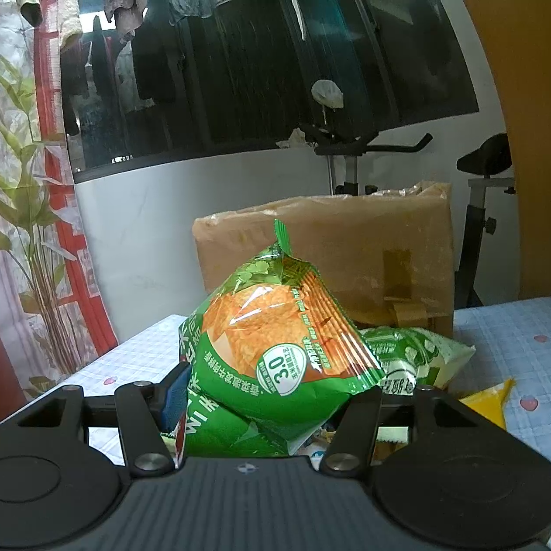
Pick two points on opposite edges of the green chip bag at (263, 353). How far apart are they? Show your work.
Actual size ≈ 6.7 cm
Endpoints: (186, 416), (334, 297)
Size in pixels = √((334 - 186)² + (416 - 297)²) = 190 px
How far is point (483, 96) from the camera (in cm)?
82.3
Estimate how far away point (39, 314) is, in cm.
70.0
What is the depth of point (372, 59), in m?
1.331
